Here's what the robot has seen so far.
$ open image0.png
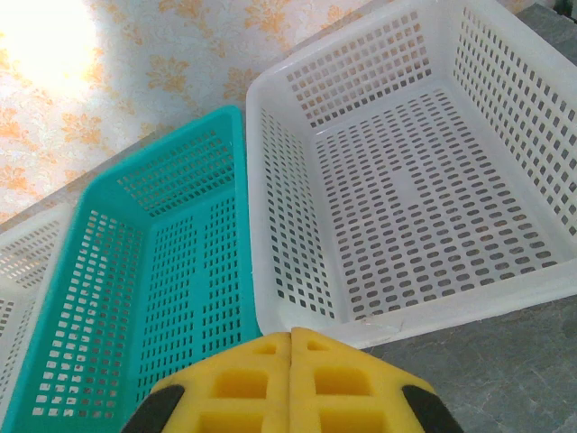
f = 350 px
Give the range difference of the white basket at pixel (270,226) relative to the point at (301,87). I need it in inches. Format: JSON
{"value_in": -5.3}
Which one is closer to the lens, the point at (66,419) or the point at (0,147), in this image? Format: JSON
{"value": "point at (66,419)"}
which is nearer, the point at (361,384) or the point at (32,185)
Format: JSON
{"value": "point at (361,384)"}
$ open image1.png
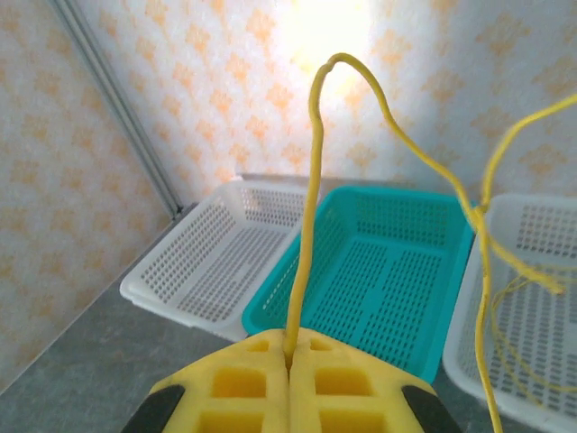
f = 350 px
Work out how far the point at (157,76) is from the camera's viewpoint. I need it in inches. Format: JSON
{"value_in": 29.9}
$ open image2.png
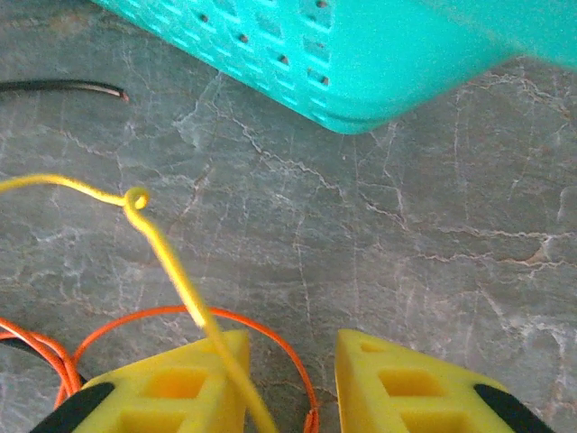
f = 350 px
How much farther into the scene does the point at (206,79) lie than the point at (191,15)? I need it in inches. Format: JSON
{"value_in": 1.8}
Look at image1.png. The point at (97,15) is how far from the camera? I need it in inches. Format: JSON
{"value_in": 28.6}
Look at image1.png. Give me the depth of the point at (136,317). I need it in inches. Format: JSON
{"value_in": 27.5}
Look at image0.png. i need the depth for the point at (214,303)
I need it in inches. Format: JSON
{"value_in": 16.1}
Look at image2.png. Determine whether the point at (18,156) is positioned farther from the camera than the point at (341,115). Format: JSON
{"value": true}
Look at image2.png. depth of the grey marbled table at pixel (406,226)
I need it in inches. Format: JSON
{"value_in": 4.9}
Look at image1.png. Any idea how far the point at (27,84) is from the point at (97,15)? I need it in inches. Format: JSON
{"value_in": 7.9}
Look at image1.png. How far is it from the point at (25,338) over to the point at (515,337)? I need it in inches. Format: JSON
{"value_in": 35.4}
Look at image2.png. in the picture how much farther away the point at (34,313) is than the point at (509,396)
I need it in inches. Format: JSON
{"value_in": 2.1}
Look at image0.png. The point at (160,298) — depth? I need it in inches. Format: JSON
{"value_in": 17.8}
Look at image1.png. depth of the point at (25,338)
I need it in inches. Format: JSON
{"value_in": 28.5}
